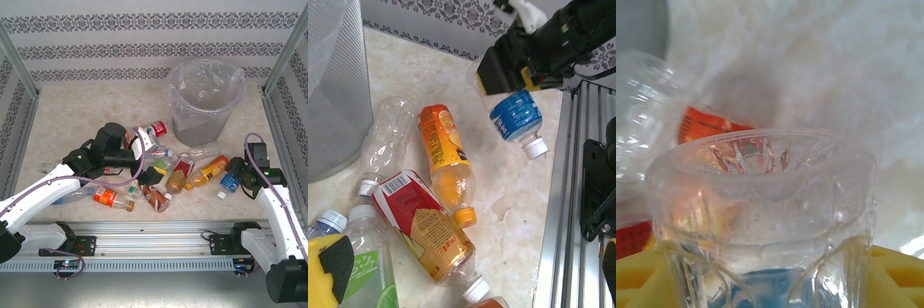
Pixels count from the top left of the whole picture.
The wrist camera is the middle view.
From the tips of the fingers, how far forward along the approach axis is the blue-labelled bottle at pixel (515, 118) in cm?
24.5 cm.
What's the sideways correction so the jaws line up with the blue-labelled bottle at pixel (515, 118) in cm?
Right 4.9 cm.
